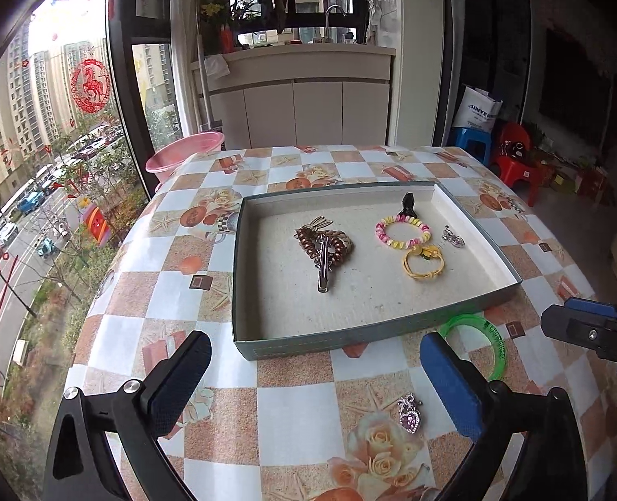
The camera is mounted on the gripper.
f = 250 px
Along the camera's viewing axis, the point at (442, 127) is 50 in out.
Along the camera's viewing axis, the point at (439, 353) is 3 in out.
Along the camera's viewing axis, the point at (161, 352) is 8 in out.
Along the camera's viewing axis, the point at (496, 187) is 16 in out.
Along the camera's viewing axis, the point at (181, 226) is 13 in out.
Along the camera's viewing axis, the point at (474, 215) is 13 in out.
